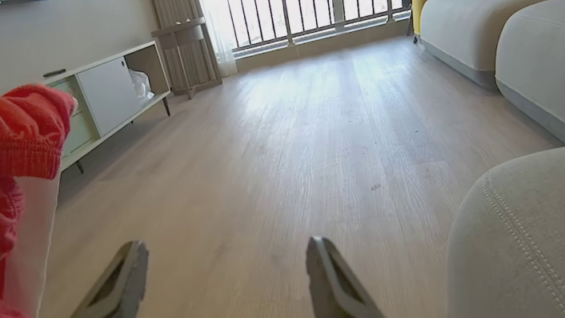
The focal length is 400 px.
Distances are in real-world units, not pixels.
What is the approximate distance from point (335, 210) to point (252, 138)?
2.693 feet

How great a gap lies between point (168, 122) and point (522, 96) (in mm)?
1881

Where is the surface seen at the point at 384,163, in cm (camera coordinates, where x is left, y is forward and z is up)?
(-31.9, 133.1, -1.6)

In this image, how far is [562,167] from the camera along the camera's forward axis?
438mm

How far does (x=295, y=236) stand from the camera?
103.8cm

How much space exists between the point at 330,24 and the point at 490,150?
8.466 ft

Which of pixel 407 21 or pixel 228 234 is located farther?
pixel 407 21

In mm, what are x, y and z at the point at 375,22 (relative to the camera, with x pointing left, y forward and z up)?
(-742, 3459, 1107)

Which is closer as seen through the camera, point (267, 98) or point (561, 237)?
point (561, 237)

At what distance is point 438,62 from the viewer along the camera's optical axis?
7.591 ft

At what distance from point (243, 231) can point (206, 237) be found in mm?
110

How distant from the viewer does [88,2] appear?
2.46 metres

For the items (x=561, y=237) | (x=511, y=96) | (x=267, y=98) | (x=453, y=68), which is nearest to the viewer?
(x=561, y=237)

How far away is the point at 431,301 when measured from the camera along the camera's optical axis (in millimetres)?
765

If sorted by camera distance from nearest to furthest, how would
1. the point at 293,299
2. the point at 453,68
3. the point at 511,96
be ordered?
the point at 293,299 < the point at 511,96 < the point at 453,68

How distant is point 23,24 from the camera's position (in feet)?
6.21

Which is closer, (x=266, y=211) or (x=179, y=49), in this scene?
(x=266, y=211)

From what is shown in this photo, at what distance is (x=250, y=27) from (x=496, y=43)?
2439 millimetres

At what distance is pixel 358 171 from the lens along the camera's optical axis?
52.08 inches

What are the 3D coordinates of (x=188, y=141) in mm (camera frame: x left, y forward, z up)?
(491, 2043, 91)

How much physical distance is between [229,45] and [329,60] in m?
0.96

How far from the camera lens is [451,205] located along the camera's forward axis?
1.04 metres

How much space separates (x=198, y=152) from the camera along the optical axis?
185.4cm
